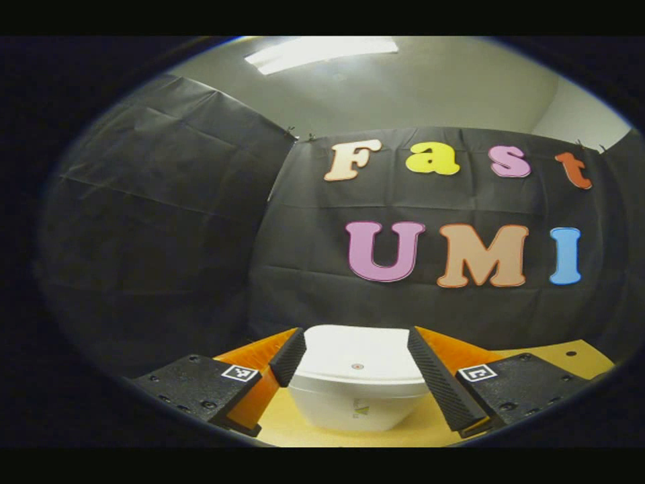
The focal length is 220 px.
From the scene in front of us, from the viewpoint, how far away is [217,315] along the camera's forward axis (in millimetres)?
867

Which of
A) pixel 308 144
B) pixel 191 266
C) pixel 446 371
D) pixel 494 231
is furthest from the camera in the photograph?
pixel 308 144

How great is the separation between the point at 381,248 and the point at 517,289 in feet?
1.78

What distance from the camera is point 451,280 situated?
0.62 metres

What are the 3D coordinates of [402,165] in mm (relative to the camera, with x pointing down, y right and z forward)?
(-356, 309, 757)

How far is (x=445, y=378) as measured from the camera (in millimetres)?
62

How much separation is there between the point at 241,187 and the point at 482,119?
1.24m

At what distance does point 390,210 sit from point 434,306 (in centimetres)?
43.8

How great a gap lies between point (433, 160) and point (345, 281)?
655 millimetres

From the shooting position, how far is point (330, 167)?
3.043 feet

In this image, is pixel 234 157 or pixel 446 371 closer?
pixel 446 371

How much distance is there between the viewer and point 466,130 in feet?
2.07

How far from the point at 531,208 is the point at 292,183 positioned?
1.05m

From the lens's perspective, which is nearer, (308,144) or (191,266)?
(191,266)

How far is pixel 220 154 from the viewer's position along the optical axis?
806mm

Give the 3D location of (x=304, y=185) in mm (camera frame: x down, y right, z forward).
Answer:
(-306, -92, 979)

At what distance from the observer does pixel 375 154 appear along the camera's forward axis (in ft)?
2.70

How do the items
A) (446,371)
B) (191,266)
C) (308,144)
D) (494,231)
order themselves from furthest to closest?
(308,144) > (191,266) > (494,231) > (446,371)

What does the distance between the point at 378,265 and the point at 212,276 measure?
718mm

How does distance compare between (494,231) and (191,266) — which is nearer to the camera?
(494,231)

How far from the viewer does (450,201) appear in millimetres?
641

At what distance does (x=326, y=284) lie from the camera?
2.796 ft

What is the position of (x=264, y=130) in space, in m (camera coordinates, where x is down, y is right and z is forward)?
(-0.670, -0.340, 0.969)
